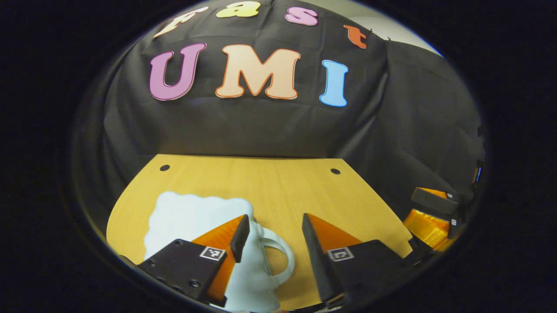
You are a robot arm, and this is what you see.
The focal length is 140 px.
<question>camera to the spot at pixel (365,155) longer than camera to the spot at pixel (263,90)? Return a boolean.</question>
<answer>true</answer>
<question>please estimate depth for the wooden table at (270,183)
No need to be exact.</question>
<answer>52 cm</answer>
<question>The spot at pixel (171,169) nearer to the lens than the spot at pixel (357,95)? Return a boolean.</question>
<answer>true</answer>
<question>How far from the camera would you say the spot at pixel (282,91) is? No need to be exact.</question>
<answer>51 cm</answer>
<question>What depth would a depth sensor at the camera report for the spot at pixel (189,139)? No need to be exact.</question>
<answer>56 cm</answer>
<question>how far away is the spot at pixel (308,227) from the camera in this shot
No need to be exact.</question>
<answer>11 cm</answer>
